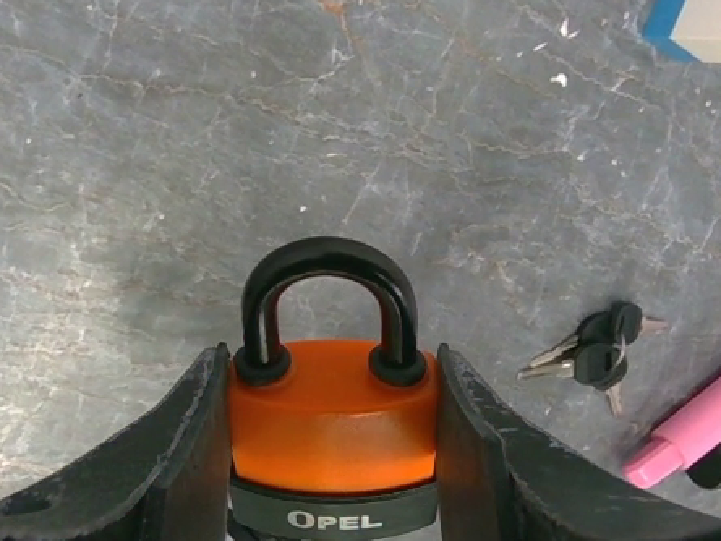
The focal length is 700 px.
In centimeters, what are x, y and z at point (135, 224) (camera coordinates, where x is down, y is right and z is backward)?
(-1.9, -9.3, -28.7)

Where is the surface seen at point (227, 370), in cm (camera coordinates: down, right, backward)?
(1.9, -2.6, -13.4)

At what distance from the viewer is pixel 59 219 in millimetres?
273

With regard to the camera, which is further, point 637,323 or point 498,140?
point 637,323

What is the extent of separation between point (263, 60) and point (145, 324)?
0.123 meters

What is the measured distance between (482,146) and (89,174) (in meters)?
0.188

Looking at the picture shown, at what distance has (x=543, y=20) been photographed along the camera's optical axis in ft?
1.153

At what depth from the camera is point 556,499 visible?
0.076m

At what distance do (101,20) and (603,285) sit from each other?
12.27 inches

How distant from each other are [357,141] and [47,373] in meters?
0.167

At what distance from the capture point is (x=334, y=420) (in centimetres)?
13.4

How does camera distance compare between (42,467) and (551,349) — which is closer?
(42,467)

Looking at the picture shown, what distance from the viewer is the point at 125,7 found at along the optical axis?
263mm

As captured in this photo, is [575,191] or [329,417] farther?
[575,191]

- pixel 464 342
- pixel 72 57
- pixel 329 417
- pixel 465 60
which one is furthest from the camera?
pixel 464 342

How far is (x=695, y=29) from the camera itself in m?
0.355

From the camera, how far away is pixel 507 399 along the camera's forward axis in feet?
1.369

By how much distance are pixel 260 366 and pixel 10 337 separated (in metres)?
0.182

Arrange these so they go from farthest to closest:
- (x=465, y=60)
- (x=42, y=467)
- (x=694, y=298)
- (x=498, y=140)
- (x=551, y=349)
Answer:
(x=694, y=298)
(x=551, y=349)
(x=498, y=140)
(x=465, y=60)
(x=42, y=467)

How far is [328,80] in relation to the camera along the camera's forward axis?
1.011 ft

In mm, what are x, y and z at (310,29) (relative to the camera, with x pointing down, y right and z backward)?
(-102, -21, -298)

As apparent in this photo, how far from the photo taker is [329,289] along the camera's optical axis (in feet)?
1.112

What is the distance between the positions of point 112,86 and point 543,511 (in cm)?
24.7
